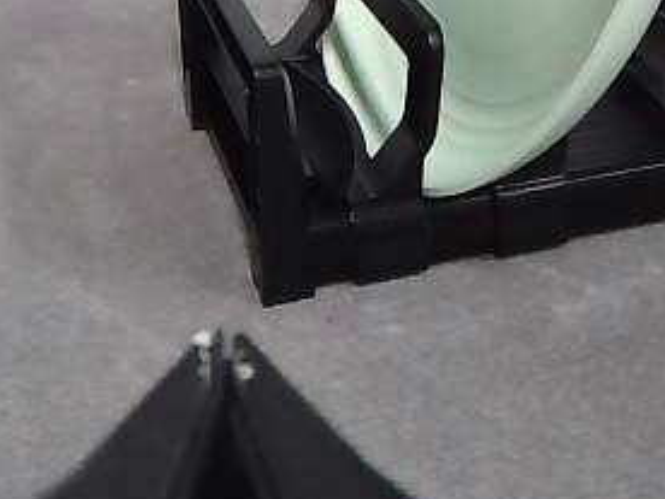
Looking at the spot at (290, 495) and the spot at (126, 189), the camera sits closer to the spot at (290, 495).
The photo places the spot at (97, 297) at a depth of thirty-three centimetres.
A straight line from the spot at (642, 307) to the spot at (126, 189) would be seventeen centimetres long.
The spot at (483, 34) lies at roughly thirty-five centimetres from the camera.
